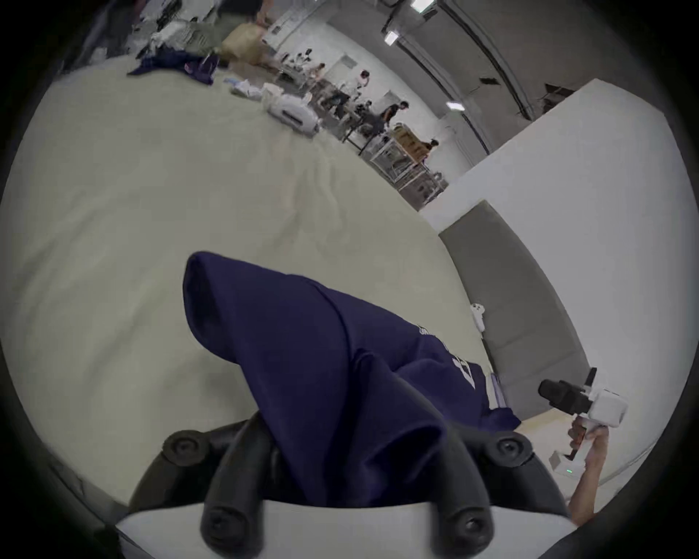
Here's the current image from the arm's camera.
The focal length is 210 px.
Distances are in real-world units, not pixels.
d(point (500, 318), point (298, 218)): 33.5 in.
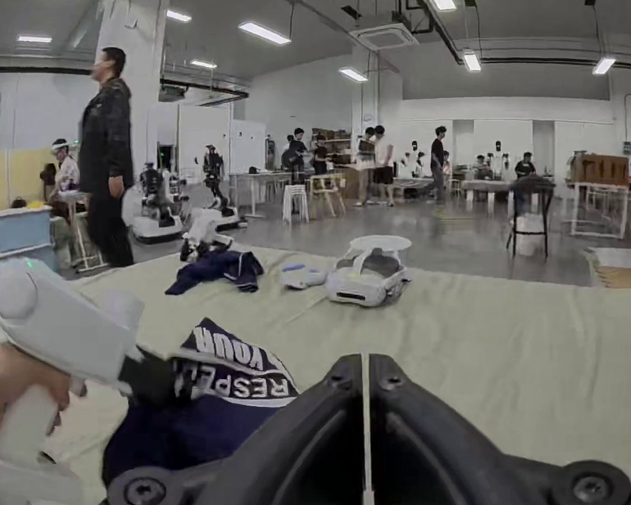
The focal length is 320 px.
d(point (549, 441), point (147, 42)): 211.6 in.
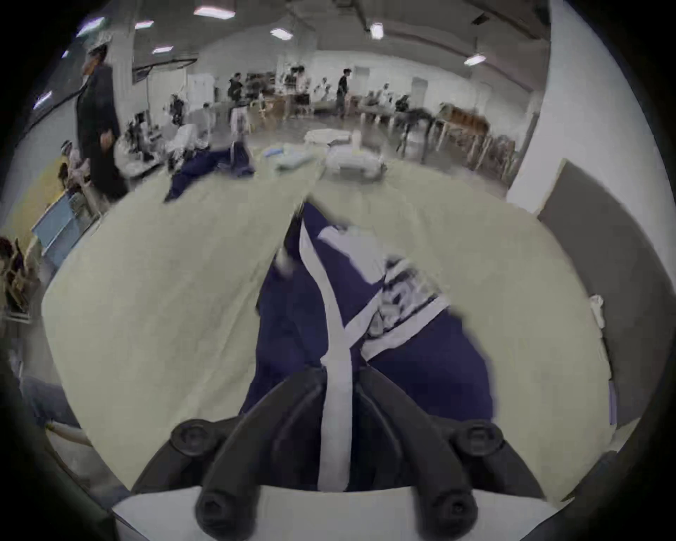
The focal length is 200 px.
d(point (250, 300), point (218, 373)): 4.2 in.
